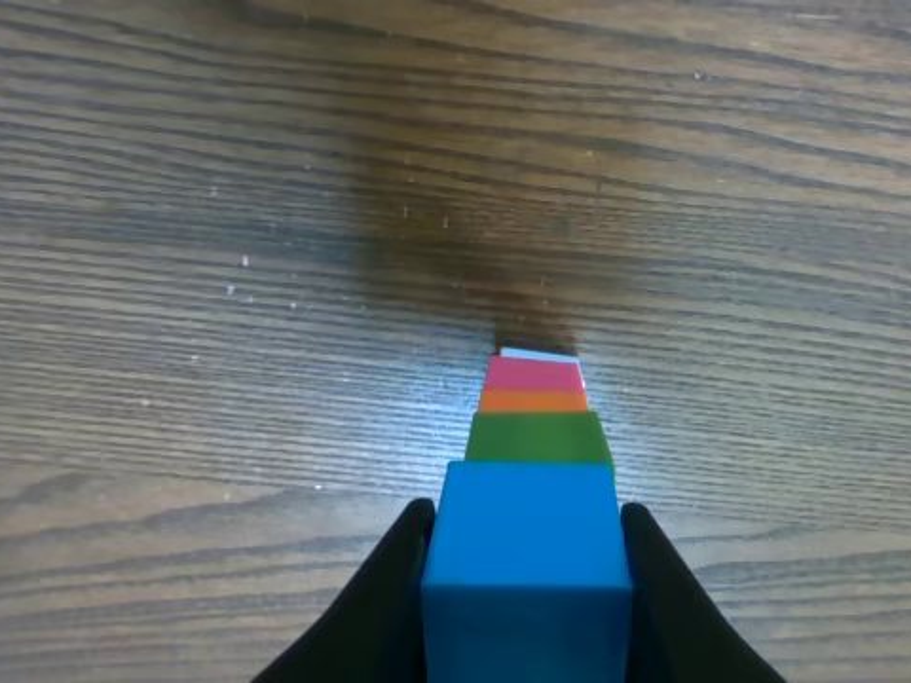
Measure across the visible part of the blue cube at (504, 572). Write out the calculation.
True size ≈ 2.6 cm
Endpoints: (426, 572), (629, 572)
Size in pixels = 629 - 426 = 203 px
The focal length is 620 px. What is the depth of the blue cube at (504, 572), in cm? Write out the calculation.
Depth = focal length · true size / size in pixels = 620 · 2.6 / 203 = 7.9 cm
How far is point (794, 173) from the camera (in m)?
0.194
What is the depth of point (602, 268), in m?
0.201
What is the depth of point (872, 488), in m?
0.219
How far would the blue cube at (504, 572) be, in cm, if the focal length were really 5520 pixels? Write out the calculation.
Depth = focal length · true size / size in pixels = 5520 · 2.6 / 203 = 70.7 cm
